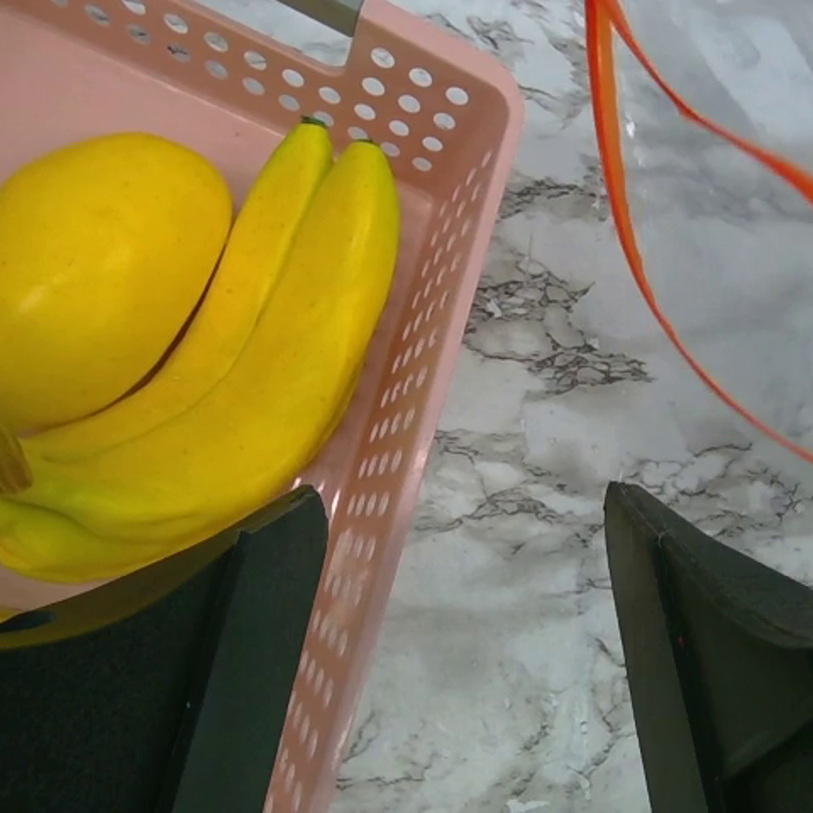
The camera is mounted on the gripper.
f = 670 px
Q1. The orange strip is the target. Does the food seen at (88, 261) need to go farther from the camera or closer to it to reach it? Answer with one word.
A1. farther

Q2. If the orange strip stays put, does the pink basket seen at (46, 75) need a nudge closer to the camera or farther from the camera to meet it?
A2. farther

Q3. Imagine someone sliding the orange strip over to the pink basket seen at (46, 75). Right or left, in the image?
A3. left

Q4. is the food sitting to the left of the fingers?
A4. yes

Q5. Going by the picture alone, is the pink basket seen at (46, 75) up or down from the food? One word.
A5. up

